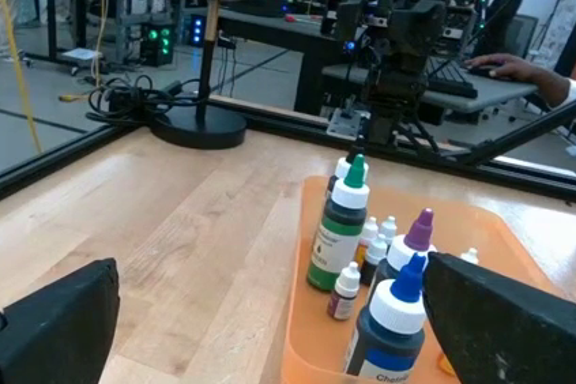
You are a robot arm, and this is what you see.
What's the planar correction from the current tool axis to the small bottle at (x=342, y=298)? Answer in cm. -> 7.9 centimetres to the right and 14.2 centimetres down.
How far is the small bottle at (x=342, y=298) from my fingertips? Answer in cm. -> Roughly 25.5 centimetres.
